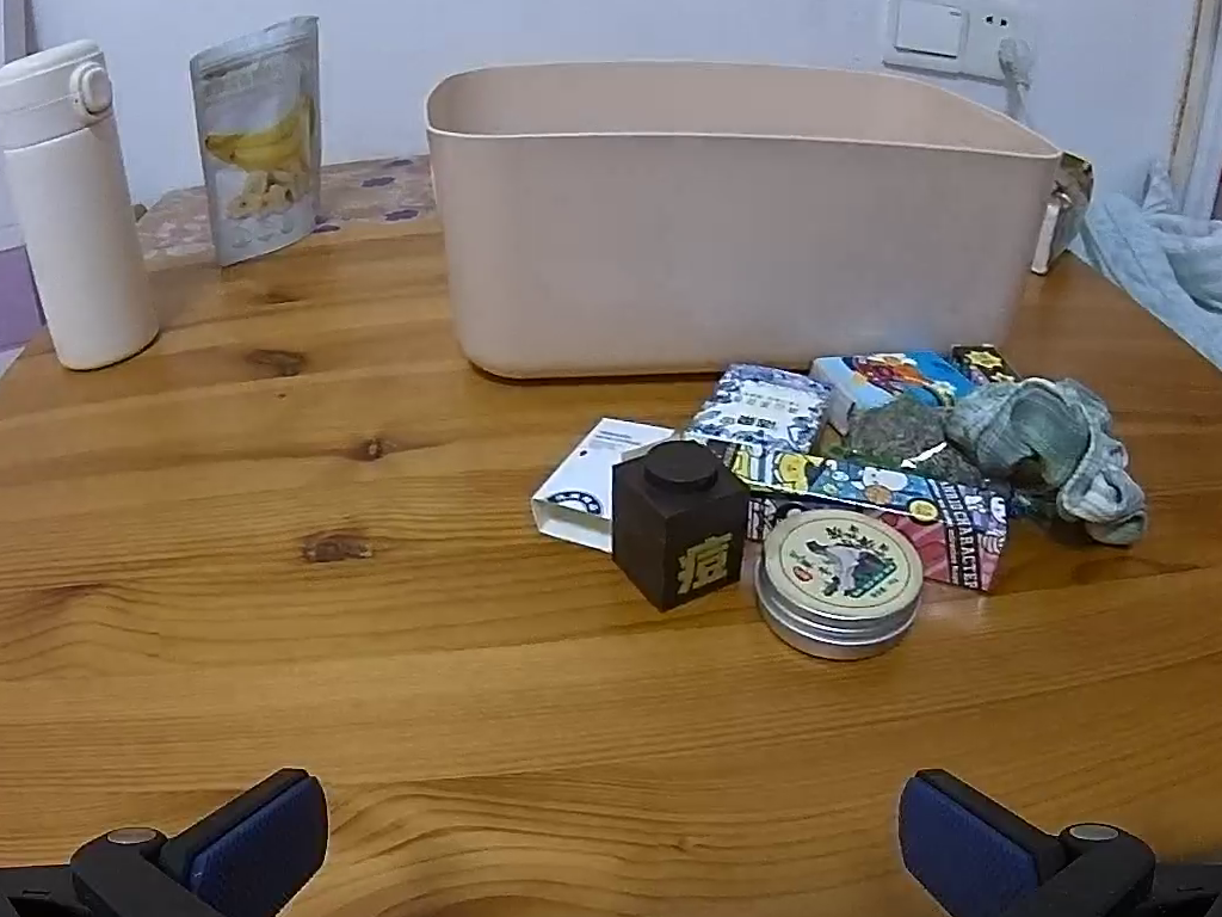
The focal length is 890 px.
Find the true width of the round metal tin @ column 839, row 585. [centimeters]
5.2 cm
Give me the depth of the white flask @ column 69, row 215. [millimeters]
373 mm
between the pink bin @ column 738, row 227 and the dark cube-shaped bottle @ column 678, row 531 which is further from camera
the pink bin
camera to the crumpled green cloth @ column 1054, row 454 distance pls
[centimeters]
29.8 cm
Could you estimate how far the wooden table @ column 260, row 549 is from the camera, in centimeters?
31.2 cm
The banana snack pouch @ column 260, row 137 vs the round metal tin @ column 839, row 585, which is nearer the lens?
the round metal tin
